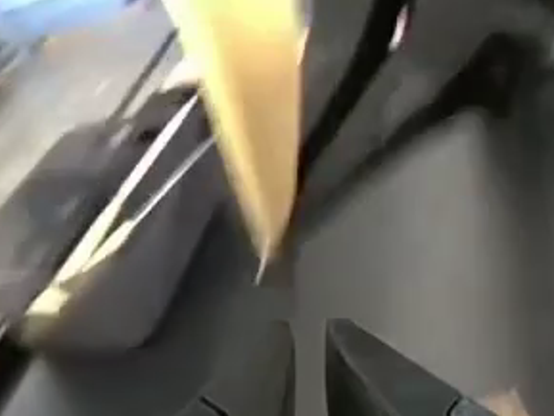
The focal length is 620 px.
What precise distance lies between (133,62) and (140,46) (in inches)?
7.74

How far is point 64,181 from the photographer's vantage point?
54.3cm

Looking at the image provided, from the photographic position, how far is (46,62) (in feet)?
13.14

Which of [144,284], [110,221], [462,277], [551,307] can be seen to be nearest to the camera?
[551,307]

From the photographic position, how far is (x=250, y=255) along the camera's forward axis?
18.17 inches

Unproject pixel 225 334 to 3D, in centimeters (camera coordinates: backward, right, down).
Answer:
(-40.8, -3.5, 8.4)

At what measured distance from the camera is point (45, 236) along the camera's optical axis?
0.51m

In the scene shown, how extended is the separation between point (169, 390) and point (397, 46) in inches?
11.29

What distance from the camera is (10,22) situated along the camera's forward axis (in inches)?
173.54

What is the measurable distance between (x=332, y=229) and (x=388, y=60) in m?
0.29

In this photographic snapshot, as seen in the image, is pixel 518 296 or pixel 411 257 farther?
pixel 411 257

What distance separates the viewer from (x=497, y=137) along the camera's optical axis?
0.47 metres

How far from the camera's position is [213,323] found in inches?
16.51

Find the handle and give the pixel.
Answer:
(234,81)

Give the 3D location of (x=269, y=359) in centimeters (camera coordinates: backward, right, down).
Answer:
(-8.6, -0.1, 2.1)

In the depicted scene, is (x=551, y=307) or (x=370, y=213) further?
(x=370, y=213)

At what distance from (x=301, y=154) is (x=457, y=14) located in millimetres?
52

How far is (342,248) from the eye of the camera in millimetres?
436
